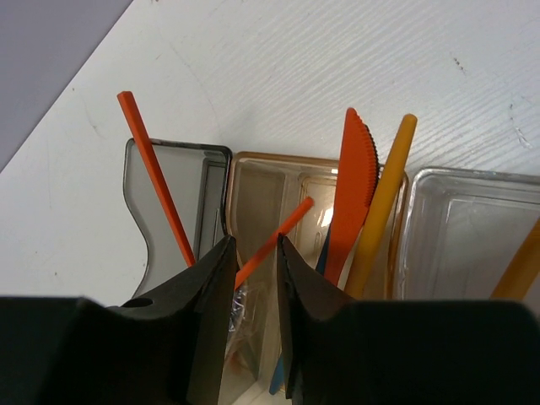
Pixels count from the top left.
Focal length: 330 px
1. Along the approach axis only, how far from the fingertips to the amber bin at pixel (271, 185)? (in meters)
0.055
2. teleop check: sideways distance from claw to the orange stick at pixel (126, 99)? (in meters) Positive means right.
-0.068
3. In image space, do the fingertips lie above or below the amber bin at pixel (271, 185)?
below
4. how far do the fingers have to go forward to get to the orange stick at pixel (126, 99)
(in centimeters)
6.7
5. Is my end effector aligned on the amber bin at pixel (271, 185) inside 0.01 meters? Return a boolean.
false
